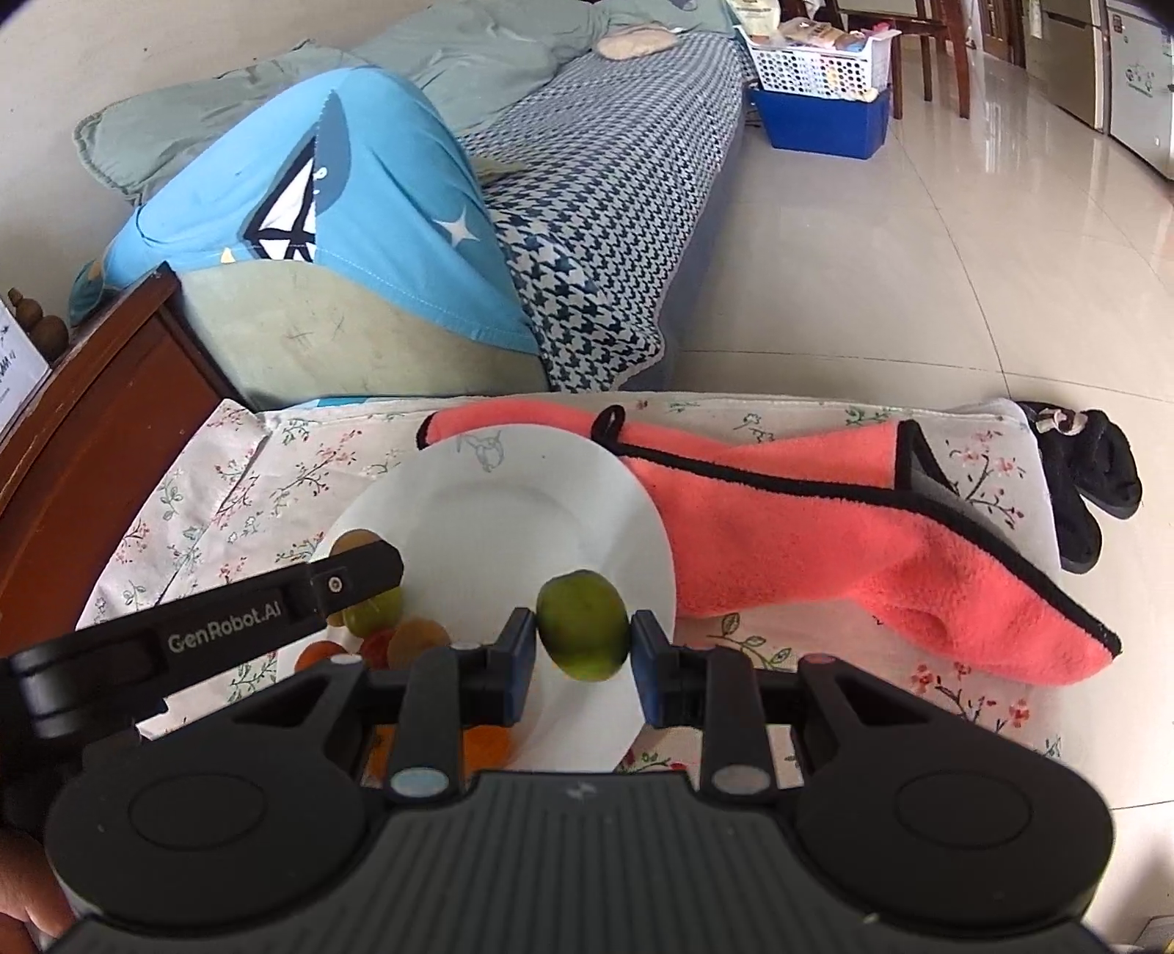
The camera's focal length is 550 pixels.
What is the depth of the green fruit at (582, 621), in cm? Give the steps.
Physical span ≈ 2.9 cm
Endpoints: (566, 574), (602, 680)
Apparent span = √((602 − 566)² + (680 − 574)²) = 112 px
Distance = focal length × physical span ÷ apparent span = 550 × 2.9 ÷ 112 = 14.2 cm
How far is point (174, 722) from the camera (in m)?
0.249
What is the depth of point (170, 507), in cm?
36.6
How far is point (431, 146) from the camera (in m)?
0.259
